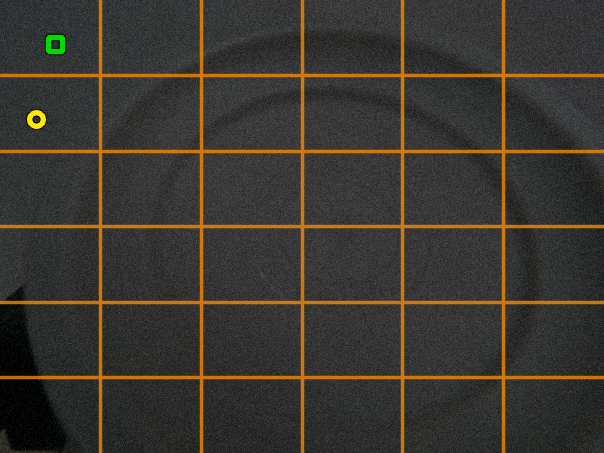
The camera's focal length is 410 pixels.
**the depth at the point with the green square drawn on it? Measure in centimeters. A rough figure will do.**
9

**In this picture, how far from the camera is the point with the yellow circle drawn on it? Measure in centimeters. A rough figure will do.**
10

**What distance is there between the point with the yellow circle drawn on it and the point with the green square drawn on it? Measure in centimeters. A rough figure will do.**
2

